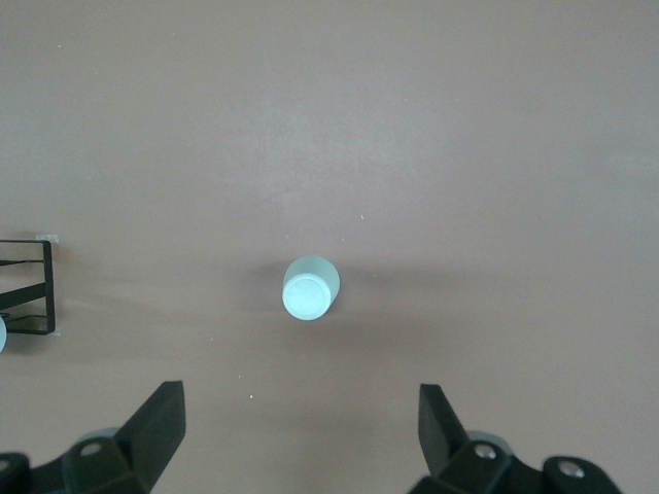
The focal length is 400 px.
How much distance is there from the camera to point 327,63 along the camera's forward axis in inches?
20.02

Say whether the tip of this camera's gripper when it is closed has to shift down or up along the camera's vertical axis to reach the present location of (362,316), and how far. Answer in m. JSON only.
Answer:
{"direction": "down", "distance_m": 0.034}

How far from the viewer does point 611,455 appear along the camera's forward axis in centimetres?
56.6

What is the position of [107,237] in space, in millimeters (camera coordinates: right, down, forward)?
(-308, -16, 544)

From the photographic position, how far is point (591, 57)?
1.641 feet

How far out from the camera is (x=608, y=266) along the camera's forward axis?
1.748ft

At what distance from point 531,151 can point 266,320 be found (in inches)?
16.55

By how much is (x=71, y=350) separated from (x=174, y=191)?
276 millimetres

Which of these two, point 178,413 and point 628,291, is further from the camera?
point 628,291

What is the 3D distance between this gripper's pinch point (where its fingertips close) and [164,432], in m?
0.055

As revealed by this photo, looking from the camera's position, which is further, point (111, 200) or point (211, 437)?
point (211, 437)

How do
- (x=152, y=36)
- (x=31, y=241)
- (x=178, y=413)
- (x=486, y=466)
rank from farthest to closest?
(x=31, y=241) → (x=152, y=36) → (x=178, y=413) → (x=486, y=466)

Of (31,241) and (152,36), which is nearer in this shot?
(152,36)

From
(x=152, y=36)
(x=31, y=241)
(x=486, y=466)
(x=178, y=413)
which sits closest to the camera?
(x=486, y=466)

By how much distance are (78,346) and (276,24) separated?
519mm

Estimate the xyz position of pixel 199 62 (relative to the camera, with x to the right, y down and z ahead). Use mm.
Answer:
(-172, -241, 512)

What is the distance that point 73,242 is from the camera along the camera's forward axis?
54.6 centimetres

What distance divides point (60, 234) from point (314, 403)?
426 millimetres

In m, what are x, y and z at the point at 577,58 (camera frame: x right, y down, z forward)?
(0.311, -0.242, 0.501)

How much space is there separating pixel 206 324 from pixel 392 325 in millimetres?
259

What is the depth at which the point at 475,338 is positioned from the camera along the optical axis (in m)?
0.550

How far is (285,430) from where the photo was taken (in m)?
0.574

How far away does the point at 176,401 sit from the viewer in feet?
0.471

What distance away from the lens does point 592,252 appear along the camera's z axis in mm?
531

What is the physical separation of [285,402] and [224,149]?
36.2cm

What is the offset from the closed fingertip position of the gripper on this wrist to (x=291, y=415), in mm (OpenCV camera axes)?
(-47, 180, 406)

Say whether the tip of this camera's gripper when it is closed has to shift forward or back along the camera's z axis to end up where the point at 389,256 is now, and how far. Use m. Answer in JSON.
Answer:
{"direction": "forward", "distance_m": 0.375}
